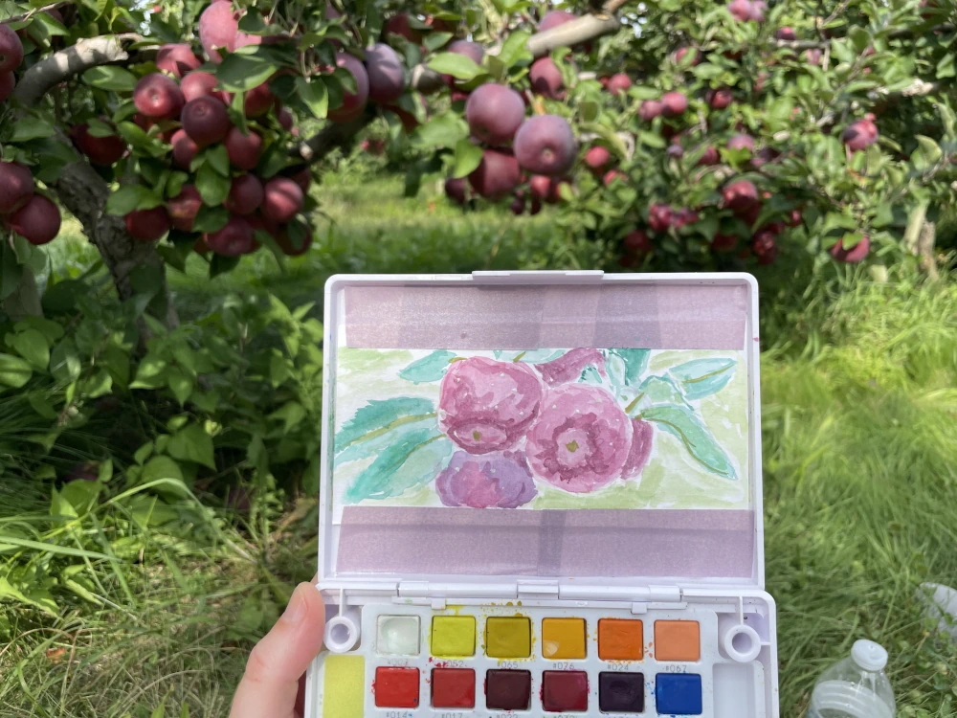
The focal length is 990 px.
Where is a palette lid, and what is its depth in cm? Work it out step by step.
Pixel: (541, 433)
Opposite edges: (322, 433), (759, 433)
Size in pixels = 759 - 322 = 437 px
Physical size ≈ 15.7 cm
Distance = focal length × physical size / size in pixels = 990 × 15.7 / 437 = 35.6 cm
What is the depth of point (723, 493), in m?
0.352
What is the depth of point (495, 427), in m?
0.359
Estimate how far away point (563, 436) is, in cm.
36.1
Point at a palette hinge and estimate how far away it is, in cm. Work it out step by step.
Pixel: (621, 594)
Opposite edges: (559, 592), (680, 594)
Size in pixels = √((680 - 559)² + (594 - 592)²) = 121 px
Physical size ≈ 4.2 cm
Distance = focal length × physical size / size in pixels = 990 × 4.2 / 121 = 34.4 cm
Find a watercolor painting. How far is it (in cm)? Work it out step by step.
Pixel: (542, 429)
Opposite edges: (335, 429), (745, 429)
Size in pixels = 745 - 335 = 410 px
Physical size ≈ 14.8 cm
Distance = focal length × physical size / size in pixels = 990 × 14.8 / 410 = 35.7 cm
